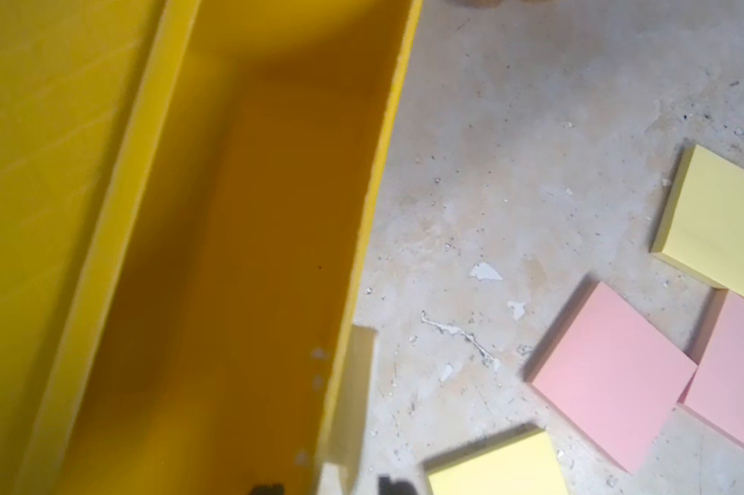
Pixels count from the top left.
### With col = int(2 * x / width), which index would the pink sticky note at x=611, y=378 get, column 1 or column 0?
Column 1.

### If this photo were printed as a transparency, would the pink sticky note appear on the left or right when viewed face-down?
Left.

